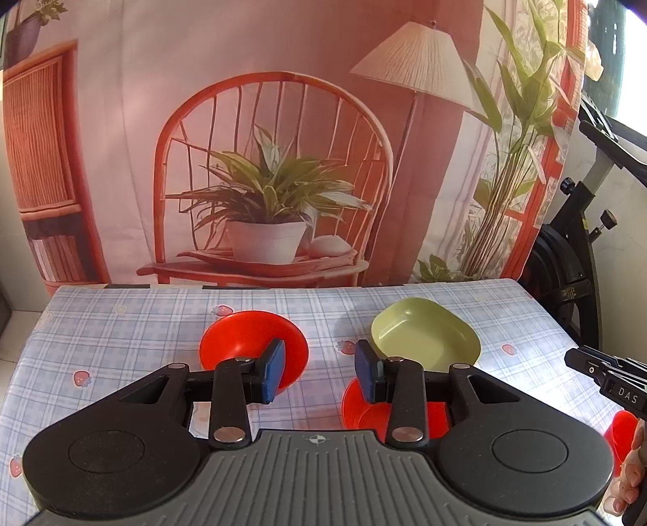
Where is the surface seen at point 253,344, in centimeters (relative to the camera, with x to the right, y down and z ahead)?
(-7.1, 8.2, 33.2)

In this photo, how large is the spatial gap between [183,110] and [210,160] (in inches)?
3.39

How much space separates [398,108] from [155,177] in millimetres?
377

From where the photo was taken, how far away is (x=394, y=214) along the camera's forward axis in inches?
20.83

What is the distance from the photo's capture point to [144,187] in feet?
1.305

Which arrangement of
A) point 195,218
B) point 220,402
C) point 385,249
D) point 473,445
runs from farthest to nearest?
point 385,249 → point 195,218 → point 220,402 → point 473,445

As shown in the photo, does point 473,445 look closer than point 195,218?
Yes

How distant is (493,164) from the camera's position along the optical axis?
19.35 inches

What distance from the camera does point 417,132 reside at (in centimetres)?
43.1

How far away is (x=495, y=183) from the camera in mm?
517

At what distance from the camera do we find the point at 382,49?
336 mm

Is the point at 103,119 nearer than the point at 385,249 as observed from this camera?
Yes

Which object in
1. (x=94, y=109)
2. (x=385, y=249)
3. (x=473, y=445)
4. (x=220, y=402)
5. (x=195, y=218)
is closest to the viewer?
(x=473, y=445)

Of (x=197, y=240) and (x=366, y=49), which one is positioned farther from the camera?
(x=197, y=240)

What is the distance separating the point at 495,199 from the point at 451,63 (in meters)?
0.301

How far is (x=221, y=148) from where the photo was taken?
1.285 feet

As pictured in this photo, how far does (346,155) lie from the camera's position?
1.440ft

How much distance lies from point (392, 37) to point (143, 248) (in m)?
0.516

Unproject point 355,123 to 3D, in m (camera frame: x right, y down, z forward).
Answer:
(0.057, -0.217, 0.407)

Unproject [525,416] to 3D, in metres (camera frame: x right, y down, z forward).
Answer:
(0.052, 0.036, 0.056)

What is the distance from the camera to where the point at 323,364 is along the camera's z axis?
342 millimetres

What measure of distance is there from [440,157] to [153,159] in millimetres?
459

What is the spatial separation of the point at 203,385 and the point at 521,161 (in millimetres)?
657
